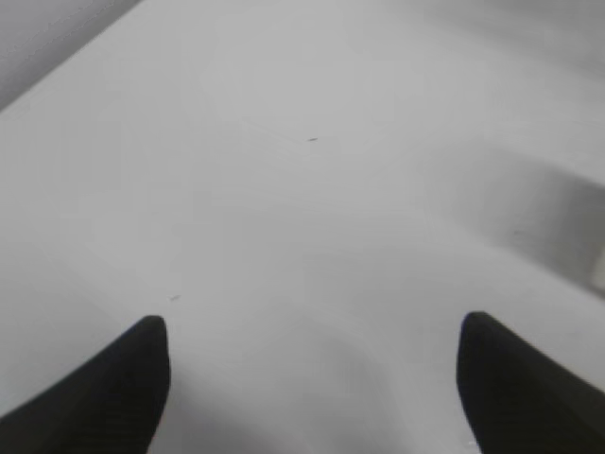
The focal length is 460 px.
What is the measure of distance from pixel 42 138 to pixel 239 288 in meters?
0.165

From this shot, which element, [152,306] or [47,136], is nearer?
[152,306]

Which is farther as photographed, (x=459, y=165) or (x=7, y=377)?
(x=459, y=165)

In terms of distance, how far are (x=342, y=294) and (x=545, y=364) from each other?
12.6 cm

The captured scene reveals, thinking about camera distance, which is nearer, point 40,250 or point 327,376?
point 327,376

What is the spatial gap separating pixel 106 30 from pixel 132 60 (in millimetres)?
45

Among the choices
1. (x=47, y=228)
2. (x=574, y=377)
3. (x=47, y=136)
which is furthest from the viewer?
(x=47, y=136)

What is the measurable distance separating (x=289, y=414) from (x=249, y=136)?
6.03 inches

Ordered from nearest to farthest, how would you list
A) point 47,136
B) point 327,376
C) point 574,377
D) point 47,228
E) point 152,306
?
point 574,377 < point 327,376 < point 152,306 < point 47,228 < point 47,136

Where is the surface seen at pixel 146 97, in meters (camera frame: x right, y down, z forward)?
(-0.099, -0.072, 0.297)

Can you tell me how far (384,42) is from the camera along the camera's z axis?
309mm

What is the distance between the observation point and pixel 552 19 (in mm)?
310

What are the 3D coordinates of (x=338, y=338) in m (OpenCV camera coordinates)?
(0.016, 0.055, 0.202)

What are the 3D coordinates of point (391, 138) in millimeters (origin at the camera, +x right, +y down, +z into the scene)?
(50, -41, 263)

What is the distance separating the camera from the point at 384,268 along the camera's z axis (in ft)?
0.719

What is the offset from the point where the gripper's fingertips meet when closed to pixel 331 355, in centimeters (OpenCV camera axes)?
(1.0, 2.6, 7.9)

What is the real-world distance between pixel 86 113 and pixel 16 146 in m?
0.044

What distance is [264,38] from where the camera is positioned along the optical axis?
12.64 inches

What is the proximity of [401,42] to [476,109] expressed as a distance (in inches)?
2.90

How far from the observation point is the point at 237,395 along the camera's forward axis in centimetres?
19.3

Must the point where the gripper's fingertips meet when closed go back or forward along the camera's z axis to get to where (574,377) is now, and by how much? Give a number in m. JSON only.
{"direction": "back", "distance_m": 0.033}

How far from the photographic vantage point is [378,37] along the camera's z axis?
31.2cm

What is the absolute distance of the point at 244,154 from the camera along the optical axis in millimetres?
264

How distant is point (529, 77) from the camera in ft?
0.926

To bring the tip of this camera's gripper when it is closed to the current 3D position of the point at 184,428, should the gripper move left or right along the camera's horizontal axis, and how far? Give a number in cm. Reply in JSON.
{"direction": "left", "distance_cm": 5.0}

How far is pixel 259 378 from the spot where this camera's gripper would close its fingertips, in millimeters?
87

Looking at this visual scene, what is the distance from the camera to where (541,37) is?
0.988 feet
